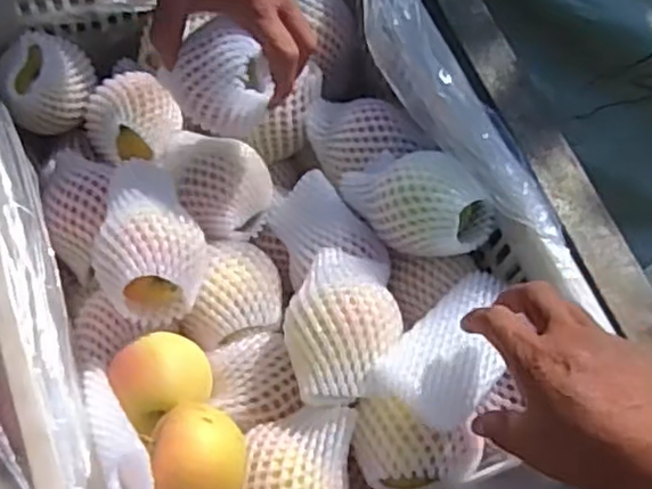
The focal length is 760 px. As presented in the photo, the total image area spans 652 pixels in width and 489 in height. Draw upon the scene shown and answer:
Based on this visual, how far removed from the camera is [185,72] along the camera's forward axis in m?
0.54

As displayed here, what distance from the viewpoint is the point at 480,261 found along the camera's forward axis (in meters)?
0.63

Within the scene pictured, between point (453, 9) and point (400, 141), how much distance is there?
0.11 meters

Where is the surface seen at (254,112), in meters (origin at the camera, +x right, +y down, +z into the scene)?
(-0.050, -0.092, 0.532)

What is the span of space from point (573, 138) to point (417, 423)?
633 millimetres

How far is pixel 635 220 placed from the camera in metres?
1.09

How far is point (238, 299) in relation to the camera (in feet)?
1.87

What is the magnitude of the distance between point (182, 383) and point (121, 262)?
0.09m

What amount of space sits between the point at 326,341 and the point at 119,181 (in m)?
0.21

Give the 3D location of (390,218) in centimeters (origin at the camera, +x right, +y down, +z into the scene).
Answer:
(4.7, -1.9, 57.2)

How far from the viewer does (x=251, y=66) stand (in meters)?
0.53

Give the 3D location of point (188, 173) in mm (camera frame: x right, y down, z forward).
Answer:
(-110, -56, 604)

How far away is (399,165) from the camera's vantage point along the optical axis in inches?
22.70

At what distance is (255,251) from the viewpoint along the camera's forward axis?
0.60 m

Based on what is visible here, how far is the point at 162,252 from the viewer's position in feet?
1.68

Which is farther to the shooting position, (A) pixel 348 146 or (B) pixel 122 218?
(A) pixel 348 146

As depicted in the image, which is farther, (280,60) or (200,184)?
(200,184)

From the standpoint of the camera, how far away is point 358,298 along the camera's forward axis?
1.702ft

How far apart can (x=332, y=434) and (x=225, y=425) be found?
0.248 ft

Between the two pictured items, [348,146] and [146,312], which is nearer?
[146,312]

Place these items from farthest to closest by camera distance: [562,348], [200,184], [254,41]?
[200,184]
[254,41]
[562,348]

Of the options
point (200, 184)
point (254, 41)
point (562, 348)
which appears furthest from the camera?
point (200, 184)

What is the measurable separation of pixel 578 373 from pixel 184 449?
0.761 feet
